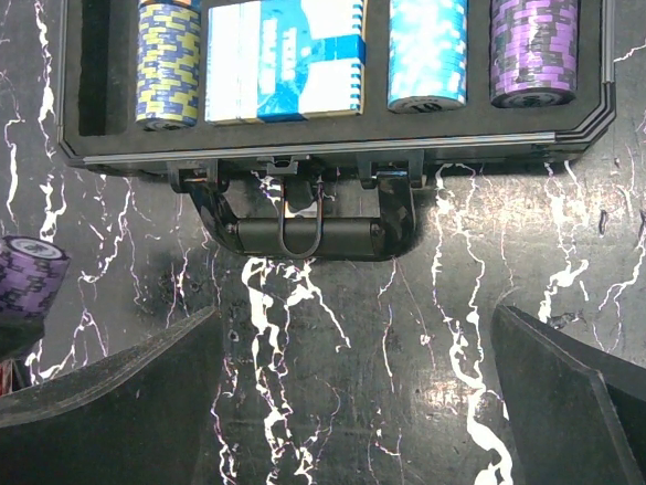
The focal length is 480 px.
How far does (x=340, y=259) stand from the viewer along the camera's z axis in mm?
307

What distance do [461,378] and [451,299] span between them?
1.85 inches

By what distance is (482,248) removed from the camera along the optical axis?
27.8 cm

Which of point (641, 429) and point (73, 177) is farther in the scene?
point (73, 177)

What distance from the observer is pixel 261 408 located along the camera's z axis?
325 millimetres

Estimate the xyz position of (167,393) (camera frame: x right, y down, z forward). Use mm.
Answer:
(-34, 33, 108)

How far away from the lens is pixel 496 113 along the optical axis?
22.9 centimetres

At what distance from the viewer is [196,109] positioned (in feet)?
0.953

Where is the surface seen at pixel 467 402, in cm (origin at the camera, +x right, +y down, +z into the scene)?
(8.6, 9.5, 27.6)

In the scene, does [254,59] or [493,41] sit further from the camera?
[254,59]

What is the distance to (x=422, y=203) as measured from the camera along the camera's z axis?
0.292 m

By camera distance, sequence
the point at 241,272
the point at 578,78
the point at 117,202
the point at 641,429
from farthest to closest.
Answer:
the point at 117,202 > the point at 241,272 > the point at 578,78 > the point at 641,429

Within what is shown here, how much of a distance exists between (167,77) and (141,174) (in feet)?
0.321

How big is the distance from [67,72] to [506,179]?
0.290 meters

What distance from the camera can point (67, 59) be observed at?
0.331 meters

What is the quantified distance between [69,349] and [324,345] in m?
0.214

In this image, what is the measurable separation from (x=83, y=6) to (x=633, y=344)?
15.64 inches

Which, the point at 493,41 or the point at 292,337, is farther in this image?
the point at 292,337

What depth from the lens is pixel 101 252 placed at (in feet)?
1.248

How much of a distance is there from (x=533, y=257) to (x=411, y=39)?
13.8cm

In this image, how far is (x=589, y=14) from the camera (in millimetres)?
214

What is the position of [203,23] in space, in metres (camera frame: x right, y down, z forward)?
(-0.070, -0.129, 0.291)

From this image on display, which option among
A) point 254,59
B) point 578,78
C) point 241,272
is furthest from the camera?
point 241,272
